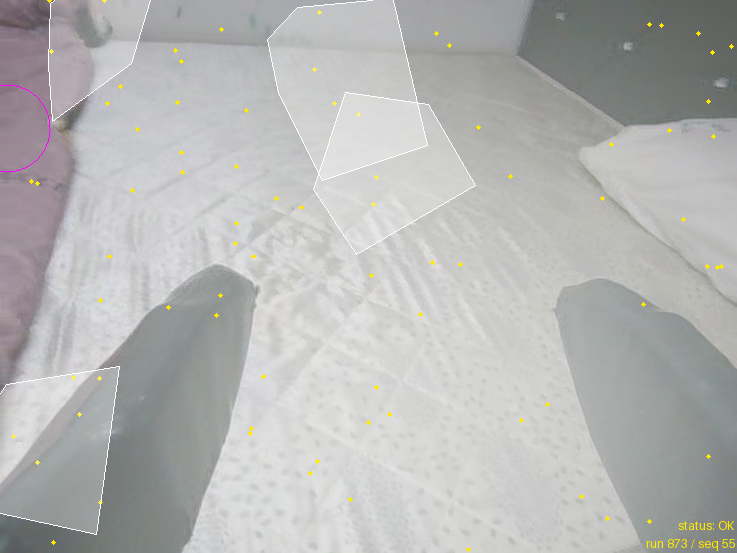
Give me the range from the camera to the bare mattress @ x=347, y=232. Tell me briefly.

Around 27.5 inches.

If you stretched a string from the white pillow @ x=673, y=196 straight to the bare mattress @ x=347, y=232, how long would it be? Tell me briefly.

Estimated: 21.8 inches.

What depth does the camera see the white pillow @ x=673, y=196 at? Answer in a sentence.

Its depth is about 30.9 inches.

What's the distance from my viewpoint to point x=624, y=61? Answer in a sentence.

Its depth is about 45.2 inches.

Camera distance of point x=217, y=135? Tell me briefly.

Estimated at 34.0 inches.

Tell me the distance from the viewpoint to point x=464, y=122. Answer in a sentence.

The camera is 41.9 inches from point x=464, y=122.

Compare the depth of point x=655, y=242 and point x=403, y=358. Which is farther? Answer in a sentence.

That's point x=655, y=242.

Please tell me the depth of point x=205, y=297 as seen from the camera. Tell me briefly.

Approximately 3.1 inches.

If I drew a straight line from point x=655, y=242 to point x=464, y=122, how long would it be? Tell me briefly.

roughly 18.8 inches

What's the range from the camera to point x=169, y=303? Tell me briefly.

Maybe 3.0 inches.

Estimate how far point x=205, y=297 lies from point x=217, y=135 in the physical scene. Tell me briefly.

Just about 34.0 inches.

